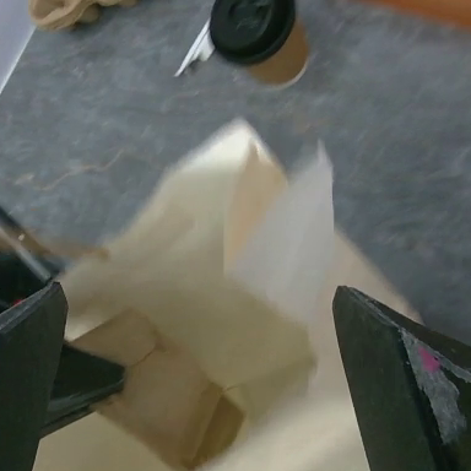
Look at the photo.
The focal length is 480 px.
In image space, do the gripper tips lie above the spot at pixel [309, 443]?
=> yes
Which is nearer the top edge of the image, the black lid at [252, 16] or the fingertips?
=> the black lid at [252, 16]
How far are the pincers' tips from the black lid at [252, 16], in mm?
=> 361
